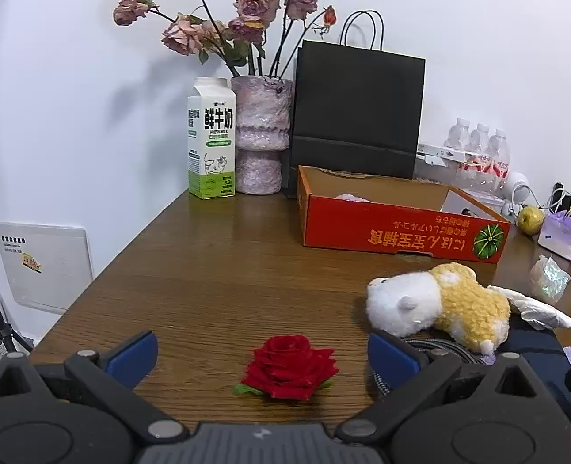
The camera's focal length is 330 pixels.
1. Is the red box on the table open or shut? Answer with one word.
Open
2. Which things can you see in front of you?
I can see a red rose, a milk carton, a vase of flowers, a black bag, a red open box, a yellow and white plush-looking item, and some clear bottles.
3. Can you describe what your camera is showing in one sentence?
A brown wooden table against a pale wall holds assorted household items, with my gripper's dark and blue fingers at the bottom of the view.
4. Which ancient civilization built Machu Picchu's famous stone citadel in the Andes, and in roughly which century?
The Inca built Machu Picchu in the 15th century.
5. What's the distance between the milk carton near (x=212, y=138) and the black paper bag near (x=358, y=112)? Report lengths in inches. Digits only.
11.1
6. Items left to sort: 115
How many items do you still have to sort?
115 items
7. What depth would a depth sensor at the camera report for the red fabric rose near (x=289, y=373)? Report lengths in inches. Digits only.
7.4
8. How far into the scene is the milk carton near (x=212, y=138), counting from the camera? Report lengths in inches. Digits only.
22.6
